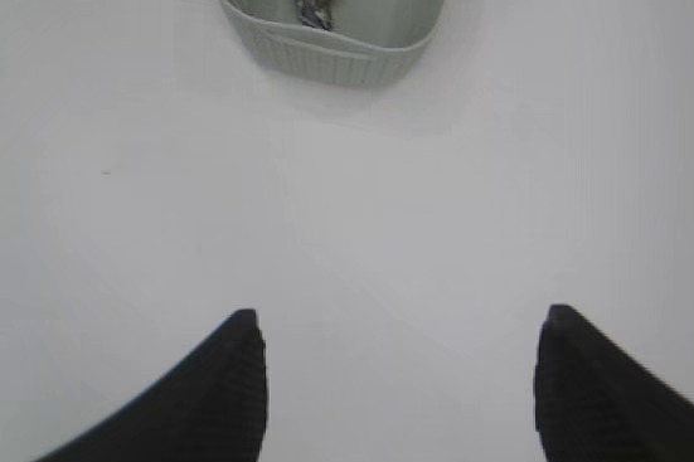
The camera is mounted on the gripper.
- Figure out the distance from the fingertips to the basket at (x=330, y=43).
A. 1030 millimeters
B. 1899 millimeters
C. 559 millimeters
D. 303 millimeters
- D
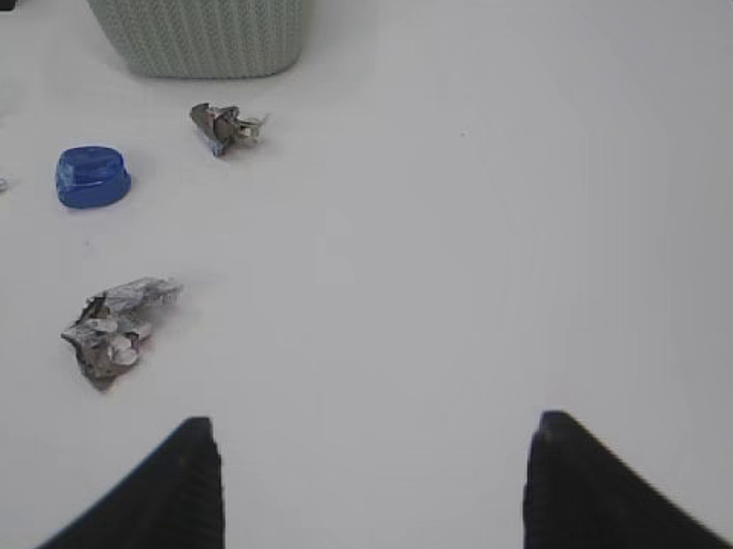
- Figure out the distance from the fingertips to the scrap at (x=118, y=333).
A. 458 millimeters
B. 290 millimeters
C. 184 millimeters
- B
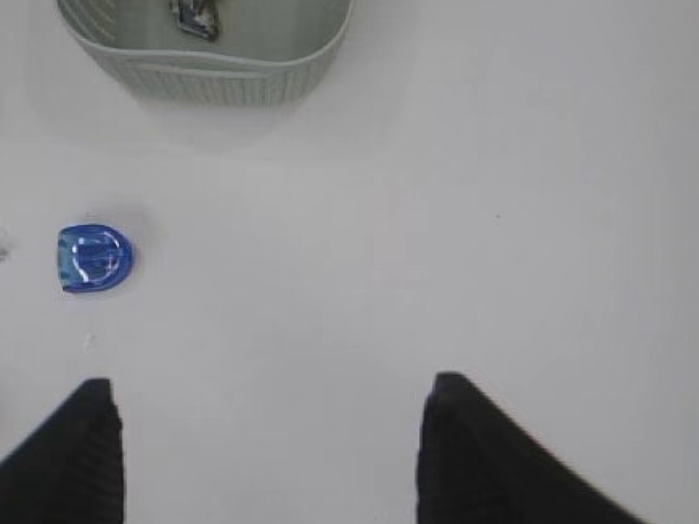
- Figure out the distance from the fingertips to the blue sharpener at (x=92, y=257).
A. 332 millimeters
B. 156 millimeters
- A
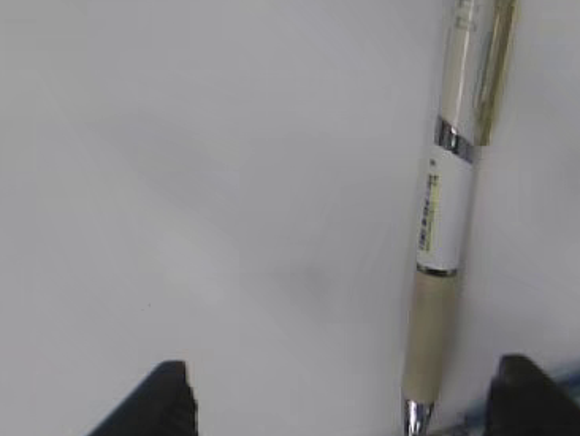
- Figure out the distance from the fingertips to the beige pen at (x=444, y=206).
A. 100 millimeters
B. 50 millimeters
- A
